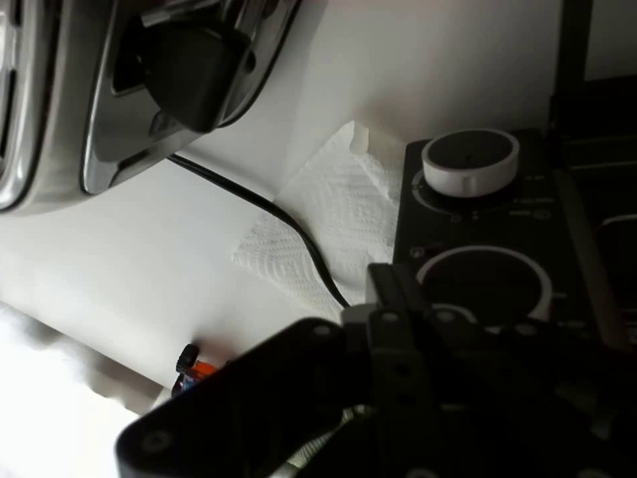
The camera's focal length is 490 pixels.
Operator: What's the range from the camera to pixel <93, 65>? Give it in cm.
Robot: around 13.0 centimeters
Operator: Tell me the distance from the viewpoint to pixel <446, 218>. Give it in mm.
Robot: around 219 millimeters
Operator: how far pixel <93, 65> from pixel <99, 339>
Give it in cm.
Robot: around 41.5 centimeters
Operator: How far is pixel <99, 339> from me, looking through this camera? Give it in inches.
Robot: around 19.0 inches
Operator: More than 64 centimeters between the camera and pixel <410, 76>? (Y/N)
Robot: N
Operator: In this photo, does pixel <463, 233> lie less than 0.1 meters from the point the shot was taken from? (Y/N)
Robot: N
